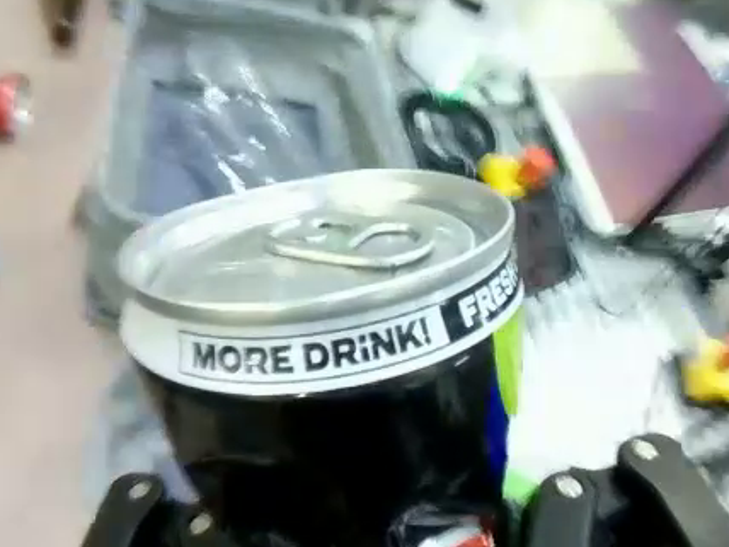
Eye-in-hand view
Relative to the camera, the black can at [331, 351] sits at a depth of 8.4cm.
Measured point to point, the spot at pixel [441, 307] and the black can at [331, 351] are 1.7cm apart.
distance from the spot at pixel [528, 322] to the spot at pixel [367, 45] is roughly 37.2cm
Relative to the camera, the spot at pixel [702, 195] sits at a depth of 81.1cm.
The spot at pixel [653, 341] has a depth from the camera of 75.8cm.
